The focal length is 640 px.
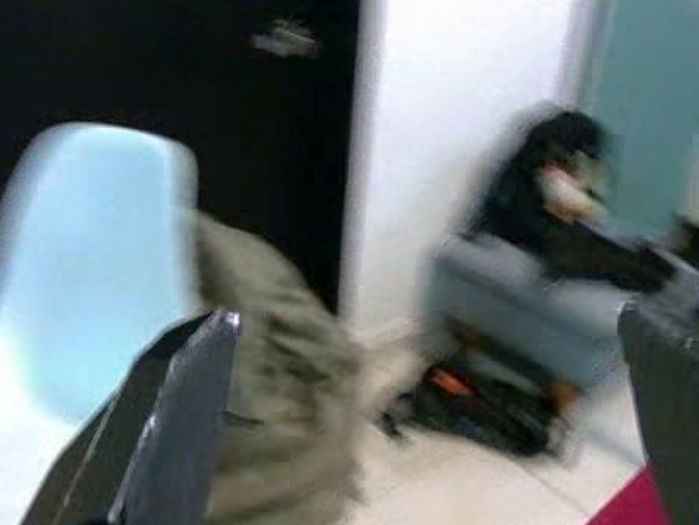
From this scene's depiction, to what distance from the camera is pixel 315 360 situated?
1.031 meters

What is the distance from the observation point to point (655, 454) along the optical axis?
0.092 metres

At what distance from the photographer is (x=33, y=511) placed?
0.235ft

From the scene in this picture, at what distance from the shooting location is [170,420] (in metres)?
0.081

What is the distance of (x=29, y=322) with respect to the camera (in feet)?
2.798

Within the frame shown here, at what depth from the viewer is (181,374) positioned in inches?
3.38

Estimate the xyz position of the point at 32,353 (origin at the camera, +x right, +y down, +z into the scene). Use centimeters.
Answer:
(-40.8, 11.8, 84.9)

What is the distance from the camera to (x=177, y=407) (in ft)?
0.273

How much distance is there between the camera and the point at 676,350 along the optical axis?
87 millimetres

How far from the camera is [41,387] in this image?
84.1cm
